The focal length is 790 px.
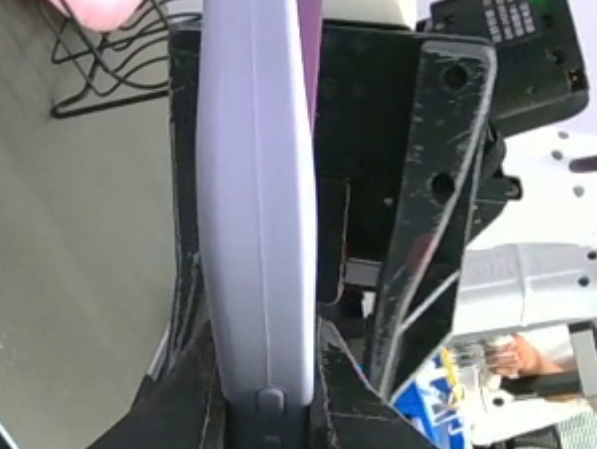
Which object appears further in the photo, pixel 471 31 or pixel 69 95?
pixel 69 95

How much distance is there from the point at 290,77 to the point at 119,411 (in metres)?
0.459

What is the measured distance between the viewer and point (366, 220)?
27.1 centimetres

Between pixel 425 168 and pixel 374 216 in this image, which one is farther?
pixel 374 216

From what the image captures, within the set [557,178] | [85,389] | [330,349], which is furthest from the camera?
[85,389]

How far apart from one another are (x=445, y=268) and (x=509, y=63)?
0.329 ft

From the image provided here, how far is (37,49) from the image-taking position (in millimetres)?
511

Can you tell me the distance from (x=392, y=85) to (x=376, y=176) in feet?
0.100

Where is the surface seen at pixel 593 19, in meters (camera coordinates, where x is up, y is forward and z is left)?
(0.218, 0.850, -0.314)

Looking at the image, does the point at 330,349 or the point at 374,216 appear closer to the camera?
the point at 330,349

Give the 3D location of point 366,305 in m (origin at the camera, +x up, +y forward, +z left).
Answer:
(-0.029, 0.280, -0.024)

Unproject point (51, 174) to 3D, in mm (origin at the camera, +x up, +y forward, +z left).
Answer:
(32, 497, 158)

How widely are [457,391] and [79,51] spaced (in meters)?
0.932

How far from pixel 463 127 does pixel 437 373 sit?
1013mm

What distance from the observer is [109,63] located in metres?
0.599

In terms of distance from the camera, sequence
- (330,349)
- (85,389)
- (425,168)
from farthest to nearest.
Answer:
1. (85,389)
2. (425,168)
3. (330,349)

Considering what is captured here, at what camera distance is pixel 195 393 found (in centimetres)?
10.2

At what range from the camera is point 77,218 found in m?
0.514

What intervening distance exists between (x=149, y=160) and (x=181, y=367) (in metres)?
0.537

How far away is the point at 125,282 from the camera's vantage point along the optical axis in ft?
1.820

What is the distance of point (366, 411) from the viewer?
0.319 feet

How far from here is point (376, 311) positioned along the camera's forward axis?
225mm

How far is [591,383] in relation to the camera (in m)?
1.110
